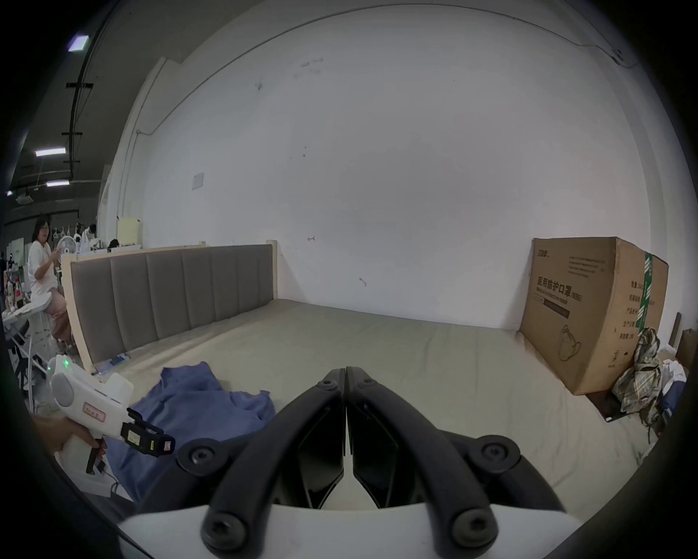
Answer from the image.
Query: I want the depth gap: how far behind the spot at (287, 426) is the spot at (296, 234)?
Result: approx. 1.180 meters
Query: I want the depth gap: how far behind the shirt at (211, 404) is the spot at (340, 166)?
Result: approx. 0.726 meters
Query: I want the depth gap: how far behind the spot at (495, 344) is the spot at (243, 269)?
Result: approx. 0.295 meters
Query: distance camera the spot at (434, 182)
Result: approx. 0.918 meters
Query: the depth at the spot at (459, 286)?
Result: approx. 0.958 meters
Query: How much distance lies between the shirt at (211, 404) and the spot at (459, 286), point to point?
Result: approx. 1.098 meters
